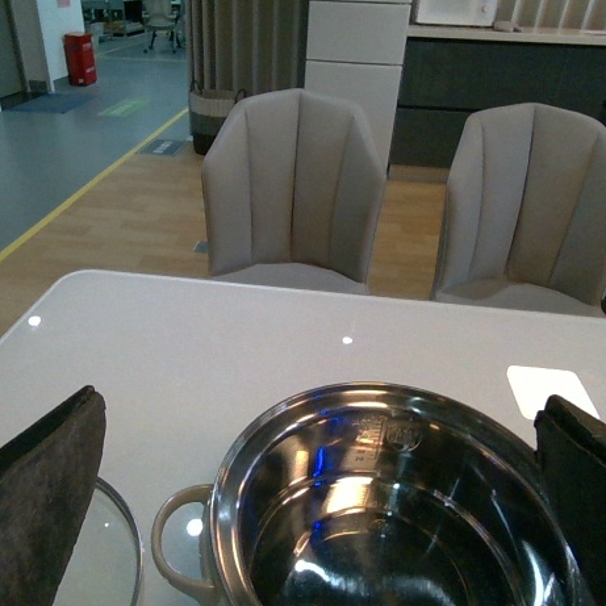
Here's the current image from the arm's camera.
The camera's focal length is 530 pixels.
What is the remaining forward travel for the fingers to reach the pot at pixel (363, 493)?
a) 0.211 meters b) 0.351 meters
a
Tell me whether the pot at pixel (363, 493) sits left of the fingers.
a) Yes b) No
b
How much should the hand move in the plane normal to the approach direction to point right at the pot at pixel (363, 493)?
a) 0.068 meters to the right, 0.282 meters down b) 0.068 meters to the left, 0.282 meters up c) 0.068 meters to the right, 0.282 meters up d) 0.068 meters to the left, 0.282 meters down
a
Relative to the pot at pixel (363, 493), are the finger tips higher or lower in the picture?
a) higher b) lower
a
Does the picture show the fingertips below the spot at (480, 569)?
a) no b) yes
a
